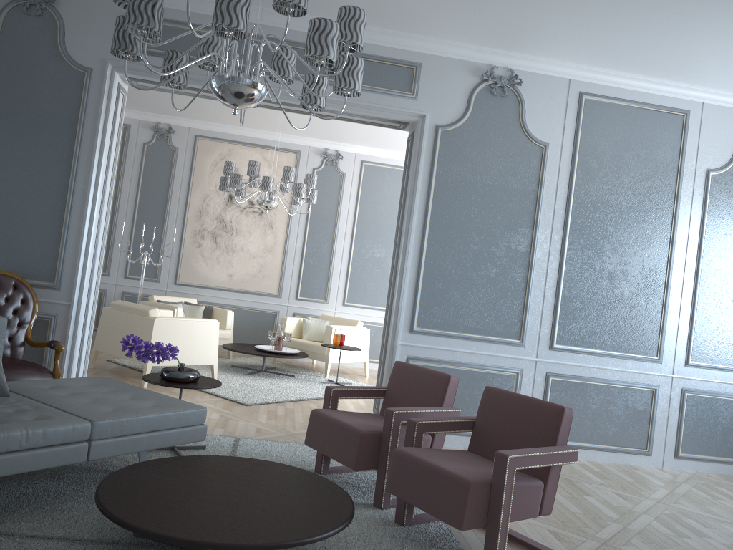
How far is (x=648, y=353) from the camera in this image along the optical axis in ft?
14.9

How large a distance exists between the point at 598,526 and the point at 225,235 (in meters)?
5.70

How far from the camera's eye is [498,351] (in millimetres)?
4400

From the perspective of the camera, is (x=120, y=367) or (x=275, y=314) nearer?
(x=120, y=367)

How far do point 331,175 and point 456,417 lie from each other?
539 cm

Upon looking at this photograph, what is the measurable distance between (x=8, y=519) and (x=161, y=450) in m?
1.08

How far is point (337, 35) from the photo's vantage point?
89.0 inches

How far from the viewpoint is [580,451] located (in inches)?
176

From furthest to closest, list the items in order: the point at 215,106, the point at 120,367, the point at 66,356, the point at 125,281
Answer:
the point at 125,281
the point at 215,106
the point at 120,367
the point at 66,356

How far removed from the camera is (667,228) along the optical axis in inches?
180

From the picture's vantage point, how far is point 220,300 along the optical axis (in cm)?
774

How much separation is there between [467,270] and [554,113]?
1.28m

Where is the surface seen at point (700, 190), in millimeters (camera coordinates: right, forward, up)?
(2426, 4611, 536)

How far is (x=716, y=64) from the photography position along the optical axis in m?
4.15

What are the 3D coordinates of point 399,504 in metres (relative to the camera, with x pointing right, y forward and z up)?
(0.14, 2.76, -1.05)

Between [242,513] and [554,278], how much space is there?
3045 millimetres

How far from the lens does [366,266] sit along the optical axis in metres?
7.97

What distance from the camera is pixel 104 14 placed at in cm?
412

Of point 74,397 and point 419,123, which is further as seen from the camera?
point 419,123

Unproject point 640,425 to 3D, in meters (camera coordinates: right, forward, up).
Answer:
(1.95, 4.52, -1.15)

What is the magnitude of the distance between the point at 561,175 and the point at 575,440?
187 centimetres

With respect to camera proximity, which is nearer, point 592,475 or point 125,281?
point 592,475

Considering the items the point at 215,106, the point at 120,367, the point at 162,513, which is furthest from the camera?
the point at 215,106
